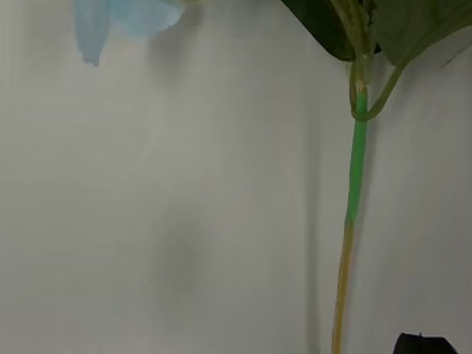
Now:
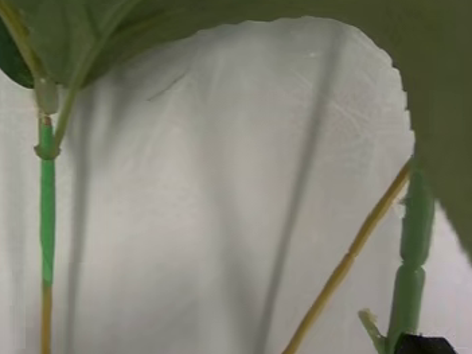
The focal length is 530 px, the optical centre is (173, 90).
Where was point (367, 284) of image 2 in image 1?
out of view
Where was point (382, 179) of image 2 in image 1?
out of view
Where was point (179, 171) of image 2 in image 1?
[459, 131]
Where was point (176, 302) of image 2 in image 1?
[448, 243]
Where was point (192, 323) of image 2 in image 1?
[461, 262]
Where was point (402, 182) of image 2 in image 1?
out of view
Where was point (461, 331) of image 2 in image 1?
out of view
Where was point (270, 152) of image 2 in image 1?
out of view
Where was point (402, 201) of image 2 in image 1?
out of view
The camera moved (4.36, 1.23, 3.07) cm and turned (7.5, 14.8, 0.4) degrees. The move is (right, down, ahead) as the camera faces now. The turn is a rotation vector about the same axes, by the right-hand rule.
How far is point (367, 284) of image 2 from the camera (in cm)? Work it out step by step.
In image 1: out of view, so can't triangulate
Depth by eye ≈ 15.6 cm
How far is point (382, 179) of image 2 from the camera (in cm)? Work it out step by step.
In image 1: out of view, so can't triangulate
Depth by eye ≈ 15.6 cm
